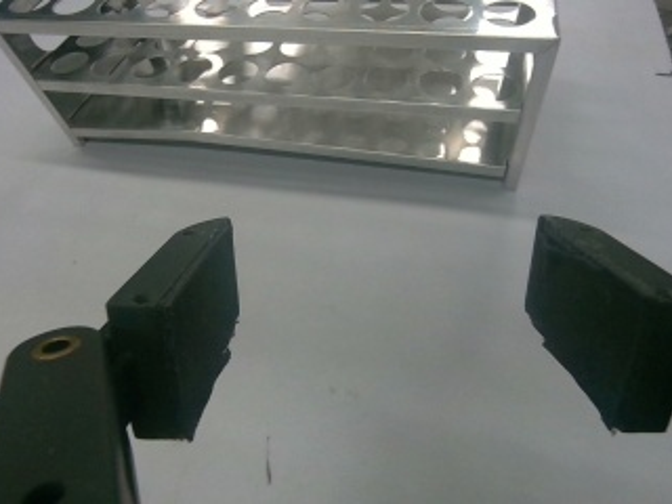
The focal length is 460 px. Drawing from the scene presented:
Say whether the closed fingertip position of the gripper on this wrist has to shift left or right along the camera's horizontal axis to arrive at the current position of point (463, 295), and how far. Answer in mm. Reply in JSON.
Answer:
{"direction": "right", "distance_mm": 39}

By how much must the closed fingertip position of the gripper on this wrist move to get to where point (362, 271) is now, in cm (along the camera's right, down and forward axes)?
(-0.1, 0.2, 8.1)

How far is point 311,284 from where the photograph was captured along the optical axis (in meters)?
0.19

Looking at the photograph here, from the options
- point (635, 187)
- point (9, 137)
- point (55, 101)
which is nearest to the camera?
point (635, 187)

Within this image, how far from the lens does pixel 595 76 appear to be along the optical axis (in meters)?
0.26

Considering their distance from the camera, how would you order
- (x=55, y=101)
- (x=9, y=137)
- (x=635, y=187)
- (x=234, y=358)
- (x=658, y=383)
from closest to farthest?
(x=658, y=383), (x=234, y=358), (x=635, y=187), (x=55, y=101), (x=9, y=137)

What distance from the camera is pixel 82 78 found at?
22.2 centimetres

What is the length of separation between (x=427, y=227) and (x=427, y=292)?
0.108 feet

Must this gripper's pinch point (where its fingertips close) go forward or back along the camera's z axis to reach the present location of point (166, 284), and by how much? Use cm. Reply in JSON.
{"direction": "back", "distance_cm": 3.8}

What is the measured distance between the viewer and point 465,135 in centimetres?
20.7

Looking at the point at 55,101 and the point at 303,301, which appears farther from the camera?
the point at 55,101

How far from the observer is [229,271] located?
96 millimetres

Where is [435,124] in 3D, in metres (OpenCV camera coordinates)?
(0.046, -0.059, 0.210)

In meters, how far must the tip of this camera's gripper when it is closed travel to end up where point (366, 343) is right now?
0.07

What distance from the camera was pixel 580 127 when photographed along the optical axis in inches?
9.14

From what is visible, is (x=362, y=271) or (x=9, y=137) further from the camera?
(x=9, y=137)

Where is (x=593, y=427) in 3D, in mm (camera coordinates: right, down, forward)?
(85, 58, 147)

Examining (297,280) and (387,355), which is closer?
(387,355)

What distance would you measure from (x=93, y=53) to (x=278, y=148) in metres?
0.10

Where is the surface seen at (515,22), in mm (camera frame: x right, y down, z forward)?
(64, -82, 160)

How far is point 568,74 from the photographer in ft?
0.85

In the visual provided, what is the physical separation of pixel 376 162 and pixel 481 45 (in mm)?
79

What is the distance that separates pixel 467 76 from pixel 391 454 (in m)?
0.14

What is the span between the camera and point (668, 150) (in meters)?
0.22

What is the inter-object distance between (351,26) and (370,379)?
0.13 meters

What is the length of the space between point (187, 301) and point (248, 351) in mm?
106

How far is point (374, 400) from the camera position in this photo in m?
0.16
